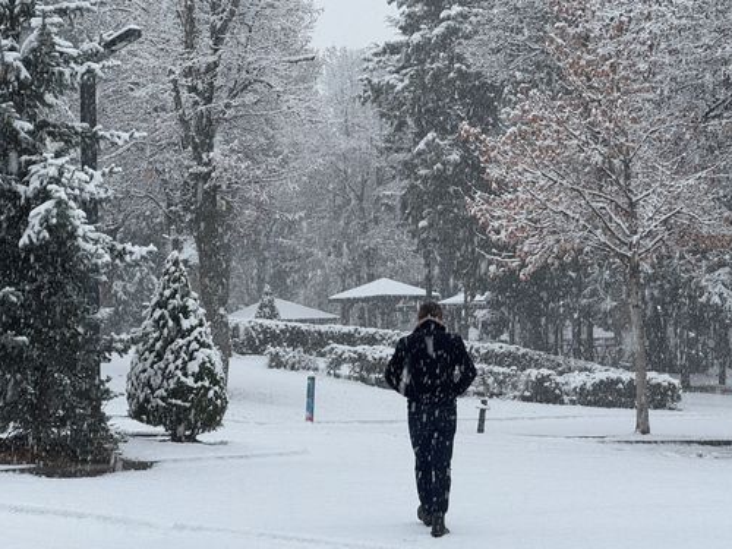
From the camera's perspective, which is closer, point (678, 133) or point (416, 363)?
point (416, 363)

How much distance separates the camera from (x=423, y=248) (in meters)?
43.3

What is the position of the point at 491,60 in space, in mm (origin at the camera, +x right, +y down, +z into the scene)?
(3861, -6593, 34411)

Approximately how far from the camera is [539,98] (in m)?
21.8

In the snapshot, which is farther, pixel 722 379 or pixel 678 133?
pixel 722 379

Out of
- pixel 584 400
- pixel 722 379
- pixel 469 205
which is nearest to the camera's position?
pixel 469 205

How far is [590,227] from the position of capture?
68.1ft

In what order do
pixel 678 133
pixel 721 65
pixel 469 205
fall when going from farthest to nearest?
pixel 469 205 → pixel 678 133 → pixel 721 65

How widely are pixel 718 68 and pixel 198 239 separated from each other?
49.6ft

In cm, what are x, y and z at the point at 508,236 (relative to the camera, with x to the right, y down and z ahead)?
(279, -74, 2178)

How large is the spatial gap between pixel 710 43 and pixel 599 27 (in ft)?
18.2

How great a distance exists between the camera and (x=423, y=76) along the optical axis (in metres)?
40.7

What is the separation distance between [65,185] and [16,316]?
5.43 ft

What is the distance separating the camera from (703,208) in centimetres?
2100

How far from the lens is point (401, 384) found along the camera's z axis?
8.94 m

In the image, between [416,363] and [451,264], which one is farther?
[451,264]

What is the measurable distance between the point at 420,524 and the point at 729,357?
42233mm

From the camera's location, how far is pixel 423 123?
41.1m

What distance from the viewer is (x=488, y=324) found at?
4299 centimetres

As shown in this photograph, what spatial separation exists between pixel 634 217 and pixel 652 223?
1.88 ft

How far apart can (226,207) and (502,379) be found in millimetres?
9261

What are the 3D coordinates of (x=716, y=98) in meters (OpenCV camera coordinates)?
(5.43, -2.72, 17.18)

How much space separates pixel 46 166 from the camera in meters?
12.6
